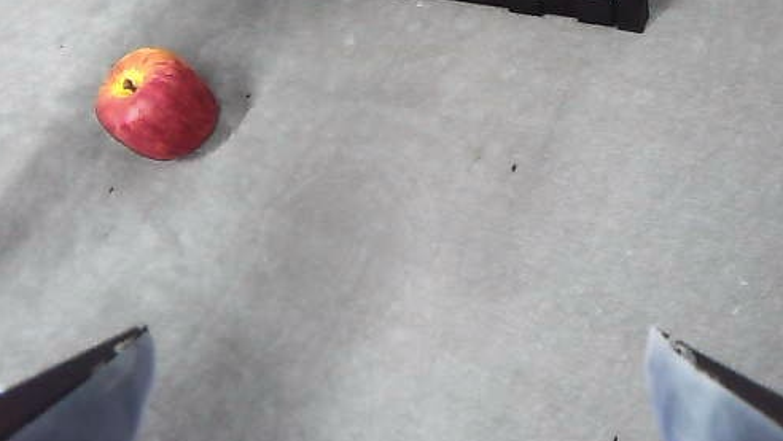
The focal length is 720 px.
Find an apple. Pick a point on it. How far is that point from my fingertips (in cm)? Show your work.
Where the fingertips would meet: at (416, 346), depth ≈ 13.4 cm
Apple: at (155, 105), depth ≈ 46.9 cm
Forward = object depth − fingertip depth = 46.9 − 13.4 = 33.5 cm
Right of the fingertips ≈ -17.0 cm
Down from the fingertips ≈ -9.2 cm
Total distance = √(forward² + right² + down²) = √(33.5² + (-17.0)² + (-9.2)²) = 38.7 cm
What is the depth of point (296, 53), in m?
0.528
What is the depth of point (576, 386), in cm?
36.2
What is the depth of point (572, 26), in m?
0.460
